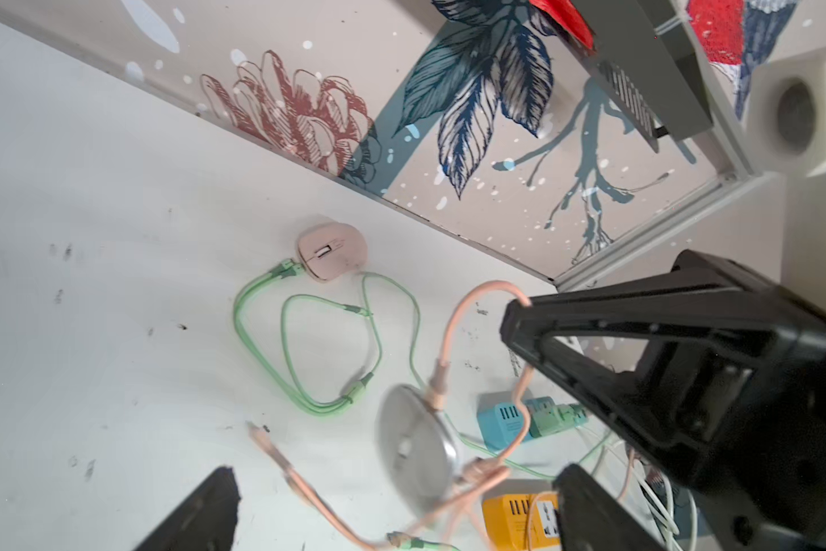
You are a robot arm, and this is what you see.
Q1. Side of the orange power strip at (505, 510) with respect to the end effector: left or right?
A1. Should be right.

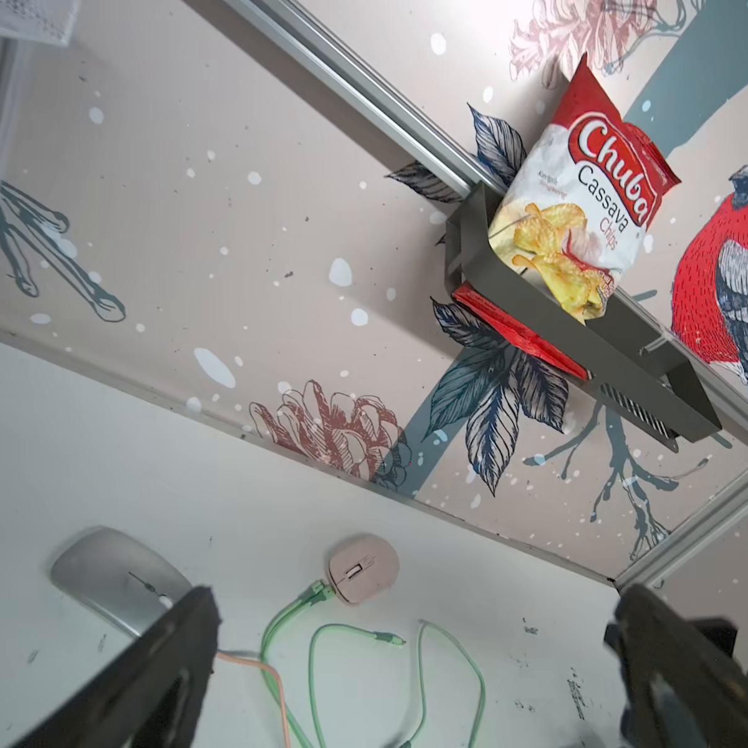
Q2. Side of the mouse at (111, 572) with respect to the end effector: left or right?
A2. Should be left.

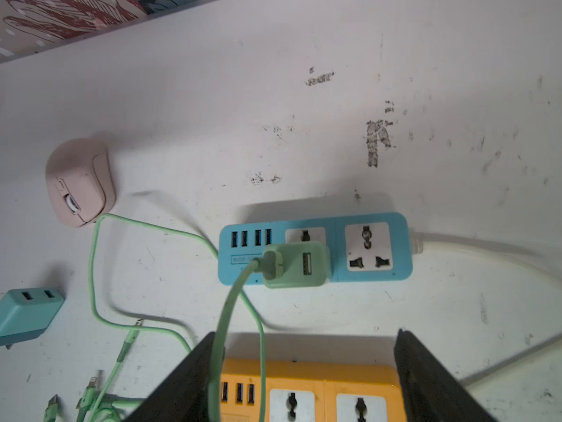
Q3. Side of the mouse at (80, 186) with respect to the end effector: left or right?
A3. Should be left.

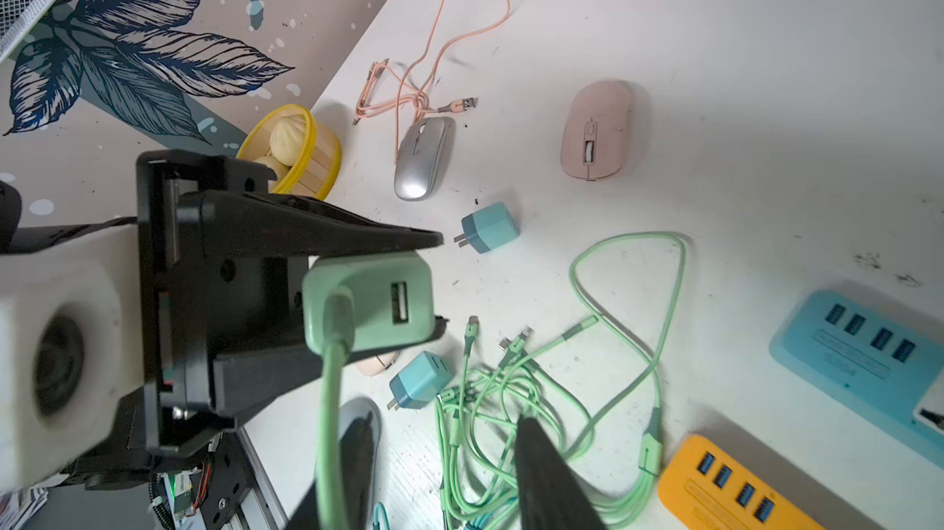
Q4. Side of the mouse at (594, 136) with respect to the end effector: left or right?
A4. Should be right.

